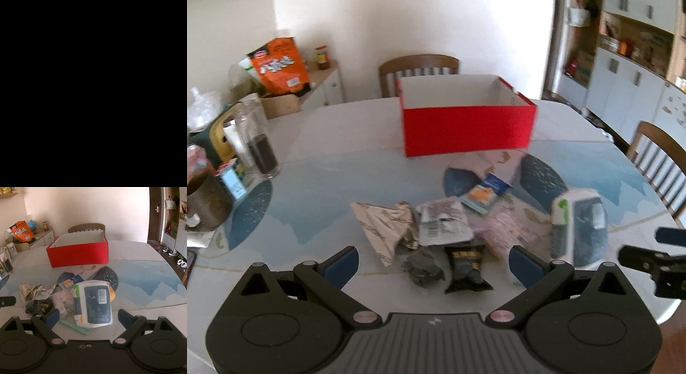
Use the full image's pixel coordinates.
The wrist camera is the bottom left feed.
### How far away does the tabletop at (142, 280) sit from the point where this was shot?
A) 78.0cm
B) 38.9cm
B)

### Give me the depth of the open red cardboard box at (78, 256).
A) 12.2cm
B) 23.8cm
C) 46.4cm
C)

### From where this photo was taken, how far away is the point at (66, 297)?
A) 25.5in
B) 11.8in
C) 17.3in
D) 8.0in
B)

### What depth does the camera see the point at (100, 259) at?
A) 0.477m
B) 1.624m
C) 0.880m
A)

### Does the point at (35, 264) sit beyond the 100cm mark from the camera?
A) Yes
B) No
B)

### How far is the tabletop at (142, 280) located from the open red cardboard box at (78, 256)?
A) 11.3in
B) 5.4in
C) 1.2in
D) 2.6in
A)

